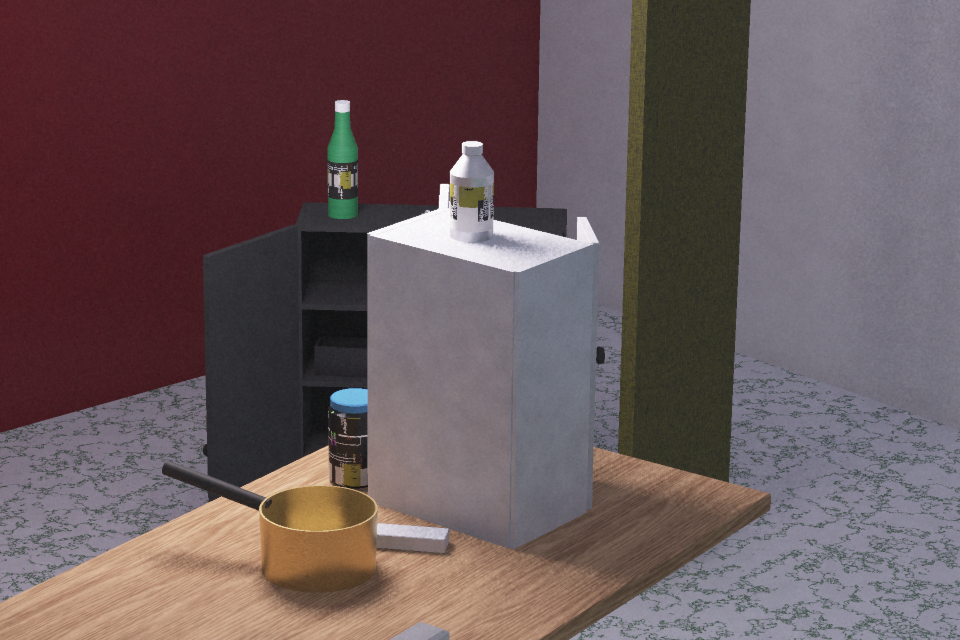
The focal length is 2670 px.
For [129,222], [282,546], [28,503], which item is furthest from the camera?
[129,222]

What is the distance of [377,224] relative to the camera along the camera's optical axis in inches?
207.33

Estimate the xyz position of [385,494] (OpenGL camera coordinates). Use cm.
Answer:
(-14.4, -26.6, -407.6)

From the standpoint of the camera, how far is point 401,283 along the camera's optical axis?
3.945m

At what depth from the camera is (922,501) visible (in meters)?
6.095

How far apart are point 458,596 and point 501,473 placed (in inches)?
8.70

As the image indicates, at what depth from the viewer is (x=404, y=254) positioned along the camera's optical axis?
154.60 inches

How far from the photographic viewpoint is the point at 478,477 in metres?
3.944

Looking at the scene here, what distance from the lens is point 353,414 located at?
13.484 ft

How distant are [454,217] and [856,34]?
9.164ft

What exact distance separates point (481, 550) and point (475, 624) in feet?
0.826

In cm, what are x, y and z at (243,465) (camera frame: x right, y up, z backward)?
(-46.7, -28.7, -527.1)

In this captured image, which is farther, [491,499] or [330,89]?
[330,89]

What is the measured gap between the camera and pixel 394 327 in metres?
3.976

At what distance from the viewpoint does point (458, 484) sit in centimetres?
397.4

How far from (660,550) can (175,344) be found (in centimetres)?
298.7

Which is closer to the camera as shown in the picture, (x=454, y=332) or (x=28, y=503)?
(x=454, y=332)
